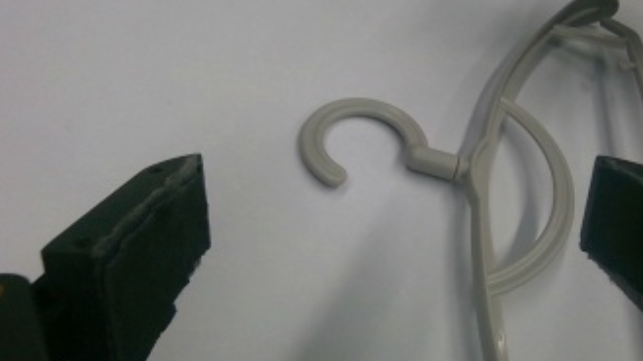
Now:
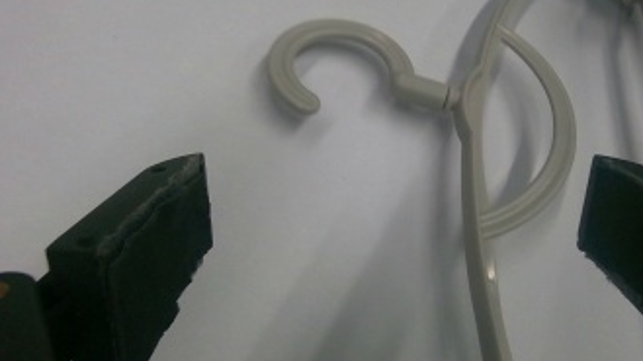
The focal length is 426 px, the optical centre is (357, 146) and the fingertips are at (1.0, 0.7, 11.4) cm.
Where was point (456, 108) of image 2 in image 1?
[465, 176]
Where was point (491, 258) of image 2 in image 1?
[499, 317]
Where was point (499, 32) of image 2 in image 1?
[502, 103]
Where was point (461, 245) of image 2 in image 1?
[471, 303]
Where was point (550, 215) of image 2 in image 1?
[551, 273]
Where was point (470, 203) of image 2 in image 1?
[478, 262]
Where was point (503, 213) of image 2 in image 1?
[509, 272]
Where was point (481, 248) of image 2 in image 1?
[489, 305]
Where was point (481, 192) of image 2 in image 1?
[489, 252]
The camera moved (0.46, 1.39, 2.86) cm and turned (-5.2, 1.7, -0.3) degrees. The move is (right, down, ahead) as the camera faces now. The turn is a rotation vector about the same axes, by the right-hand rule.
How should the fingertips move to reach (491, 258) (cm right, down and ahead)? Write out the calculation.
Same point in image 1: (499, 317)
Lens distortion: small
Corrected for the turn = (499, 317) rotated by (5.2, -1.7, 0.3) degrees = (480, 273)
Shift in y = 273 − 258 = 15 px
Pixels from centre = 273 − 146 = 127 px
Depth = (focal length × move down − pixels from centre × move ahead) / shift = (426 × 1.39 − 127 × 2.86) / 15 = (592.14 − 363.22) / 15 = 228.92 / 15 = 15.3 cm
Right of the camera = (x − centre x) × depth / focal length = (491 − 357) × 15.3 / 426 = 4.8 cm
Down from the camera = (y − centre y) × depth / focal length = (258 − 146) × 15.3 / 426 = 4.0 cm
Offset = (right, down, depth) − fingertips = (4.8, 4.0, 15.3) − (1.0, 0.7, 11.4) = (3.8, 3.3, 3.9) cm
Between the fingers? no
